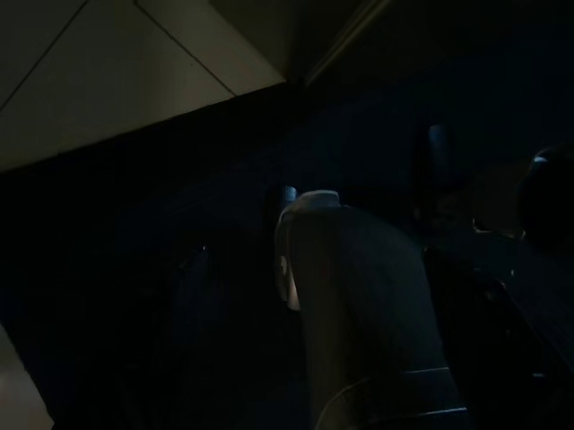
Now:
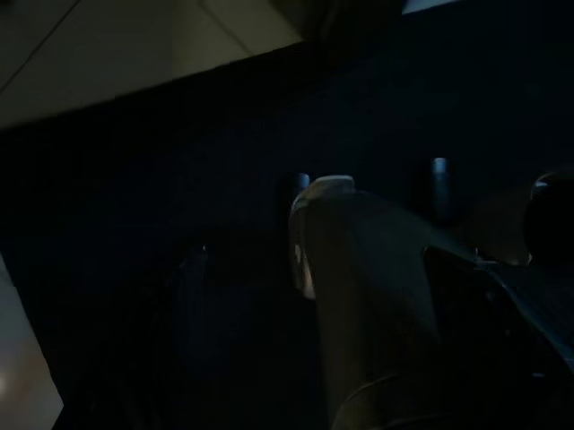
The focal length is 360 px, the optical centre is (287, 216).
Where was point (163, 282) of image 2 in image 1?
on the gripper
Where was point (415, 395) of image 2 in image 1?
on the gripper
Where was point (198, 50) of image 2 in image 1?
[181, 92]
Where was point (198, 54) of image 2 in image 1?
[181, 96]
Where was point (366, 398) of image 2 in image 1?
on the gripper
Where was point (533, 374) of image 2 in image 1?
on the gripper
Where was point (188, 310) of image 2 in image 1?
on the gripper
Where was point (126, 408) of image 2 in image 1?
on the gripper
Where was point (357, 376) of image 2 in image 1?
on the gripper
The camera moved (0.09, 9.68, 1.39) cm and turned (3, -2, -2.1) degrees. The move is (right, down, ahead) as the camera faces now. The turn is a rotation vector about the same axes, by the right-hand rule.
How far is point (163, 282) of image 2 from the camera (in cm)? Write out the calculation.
In image 1: it moves with the camera, so can't triangulate
Depth by eye ~ 9.7 cm
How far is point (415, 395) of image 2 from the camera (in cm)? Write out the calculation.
In image 1: it moves with the camera, so can't triangulate
Depth by eye ~ 8.9 cm
